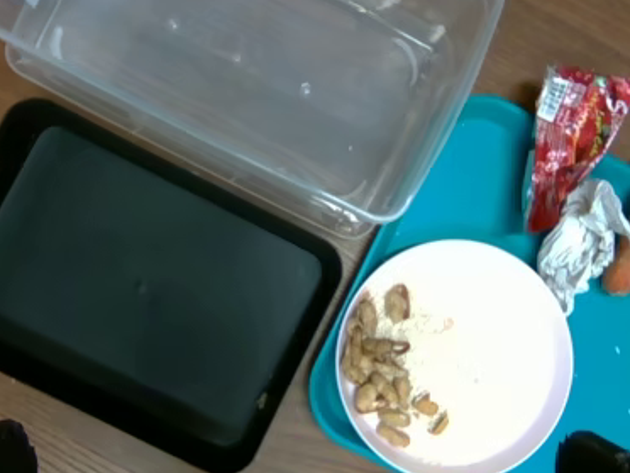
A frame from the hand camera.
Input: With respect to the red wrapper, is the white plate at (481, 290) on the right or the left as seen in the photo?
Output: left
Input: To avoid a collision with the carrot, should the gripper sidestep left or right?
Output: left
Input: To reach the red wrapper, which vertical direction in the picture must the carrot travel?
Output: up
